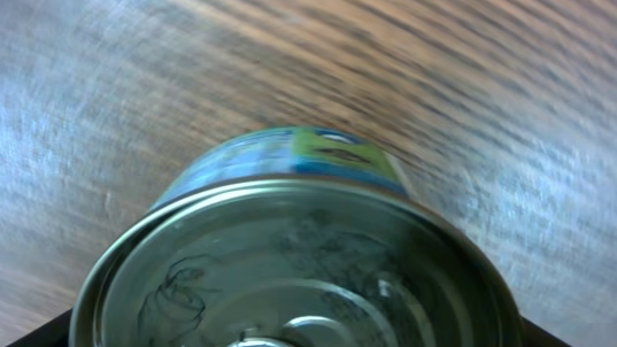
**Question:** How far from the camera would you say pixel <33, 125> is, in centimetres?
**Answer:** 8.1 cm

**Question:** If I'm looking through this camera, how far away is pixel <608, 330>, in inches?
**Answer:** 4.1 in

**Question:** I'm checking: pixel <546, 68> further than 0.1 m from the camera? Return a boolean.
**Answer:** False

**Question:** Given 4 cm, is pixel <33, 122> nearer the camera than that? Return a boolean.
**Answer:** False

